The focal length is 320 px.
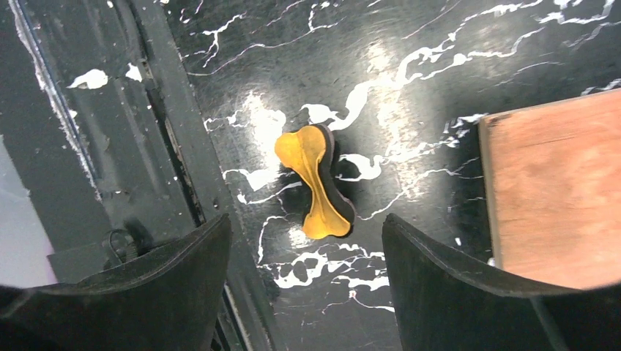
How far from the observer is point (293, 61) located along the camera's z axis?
0.212 metres

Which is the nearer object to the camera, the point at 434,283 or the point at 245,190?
the point at 434,283

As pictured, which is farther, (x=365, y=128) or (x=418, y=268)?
(x=365, y=128)

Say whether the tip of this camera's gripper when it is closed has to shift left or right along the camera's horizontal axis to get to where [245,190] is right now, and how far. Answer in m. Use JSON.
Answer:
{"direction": "left", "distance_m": 0.040}

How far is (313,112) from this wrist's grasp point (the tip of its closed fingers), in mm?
93

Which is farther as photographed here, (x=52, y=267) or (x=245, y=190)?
(x=52, y=267)

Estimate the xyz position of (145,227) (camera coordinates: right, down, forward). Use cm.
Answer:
(-12.9, 3.8, 24.5)

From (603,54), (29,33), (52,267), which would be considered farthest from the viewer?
(52,267)

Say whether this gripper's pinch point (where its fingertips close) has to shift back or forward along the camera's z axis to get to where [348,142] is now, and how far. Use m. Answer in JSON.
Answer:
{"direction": "forward", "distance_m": 0.070}

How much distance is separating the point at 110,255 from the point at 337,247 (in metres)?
0.175

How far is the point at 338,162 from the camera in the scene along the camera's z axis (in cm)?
22.2

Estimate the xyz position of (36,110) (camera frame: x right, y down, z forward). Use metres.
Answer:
(-0.200, -0.050, 0.229)

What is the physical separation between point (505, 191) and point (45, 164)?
0.330m

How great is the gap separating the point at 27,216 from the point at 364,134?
0.268 meters

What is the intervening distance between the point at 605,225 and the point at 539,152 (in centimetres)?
6.8

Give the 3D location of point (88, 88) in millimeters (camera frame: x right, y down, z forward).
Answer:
(-160, -65, 226)

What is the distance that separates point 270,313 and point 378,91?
0.610ft

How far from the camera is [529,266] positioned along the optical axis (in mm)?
215

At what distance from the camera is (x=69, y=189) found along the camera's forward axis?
0.239m

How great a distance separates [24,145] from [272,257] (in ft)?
0.666

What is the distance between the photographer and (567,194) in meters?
0.204

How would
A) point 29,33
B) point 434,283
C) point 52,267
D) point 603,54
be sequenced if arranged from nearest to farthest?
point 434,283 < point 603,54 < point 29,33 < point 52,267

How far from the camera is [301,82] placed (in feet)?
0.701

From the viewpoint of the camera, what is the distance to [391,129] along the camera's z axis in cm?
21.6

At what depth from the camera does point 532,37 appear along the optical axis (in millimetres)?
199

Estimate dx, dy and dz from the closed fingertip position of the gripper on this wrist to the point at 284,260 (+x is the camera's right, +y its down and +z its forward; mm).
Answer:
(-12, 44, 91)

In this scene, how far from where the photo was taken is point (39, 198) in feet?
0.795
